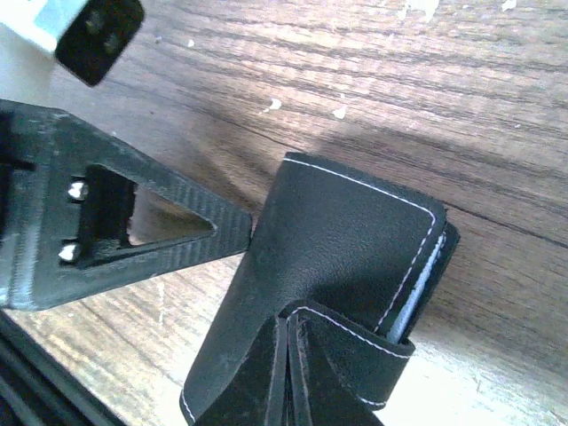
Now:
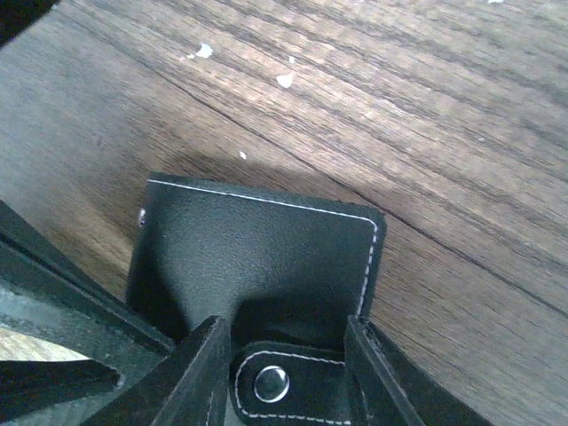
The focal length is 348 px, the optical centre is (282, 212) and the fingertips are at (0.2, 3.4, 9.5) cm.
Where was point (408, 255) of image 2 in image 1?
[467, 235]
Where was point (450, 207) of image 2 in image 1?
[498, 189]
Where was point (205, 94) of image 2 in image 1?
[281, 136]
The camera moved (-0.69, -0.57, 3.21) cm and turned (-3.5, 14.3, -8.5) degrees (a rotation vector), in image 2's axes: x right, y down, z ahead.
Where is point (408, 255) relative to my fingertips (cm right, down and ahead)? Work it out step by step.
Same point in image 1: (467, 235)
Lens distortion: small
Without the rotation = (467, 235) rotated by (3.5, -14.3, 8.5) degrees = (363, 231)
Disparity in x = 363 − 408 = -45 px
Pixels from centre = 363 − 282 = 81 px
Depth = (focal length × move right − pixels from centre × move ahead) ÷ disparity = (348 × (-0.69) − 81 × 3.21) ÷ (-45) = (-240.12 − 260.01) ÷ (-45) = -500.13 ÷ (-45) = 11.1 cm
Right of the camera = (x − centre x) × depth ÷ focal length = (408 − 282) × 11.1 ÷ 348 = 4.0 cm
Down from the camera = (y − centre y) × depth ÷ focal length = (255 − 212) × 11.1 ÷ 348 = 1.4 cm
From the fingertips = (right, down, depth) − fingertips = (4.0, 1.4, 11.1) − (0.2, 3.4, 9.5) = (3.8, -2.0, 1.6) cm
Between the fingers? no
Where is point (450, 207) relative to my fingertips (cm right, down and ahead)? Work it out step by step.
Same point in image 1: (498, 189)
Lens distortion: small
Without the rotation = (498, 189) rotated by (3.5, -14.3, 8.5) degrees = (395, 194)
Disparity in x = 395 − 450 = -55 px
Pixels from centre = 395 − 282 = 113 px
Depth = (focal length × move right − pixels from centre × move ahead) ÷ disparity = (348 × (-0.69) − 113 × 3.21) ÷ (-55) = (-240.12 − 362.73) ÷ (-55) = -602.85 ÷ (-55) = 11.0 cm
Right of the camera = (x − centre x) × depth ÷ focal length = (450 − 282) × 11.0 ÷ 348 = 5.3 cm
Down from the camera = (y − centre y) × depth ÷ focal length = (207 − 212) × 11.0 ÷ 348 = -0.2 cm
From the fingertips = (right, down, depth) − fingertips = (5.3, -0.2, 11.0) − (0.2, 3.4, 9.5) = (5.1, -3.6, 1.5) cm
Between the fingers? no
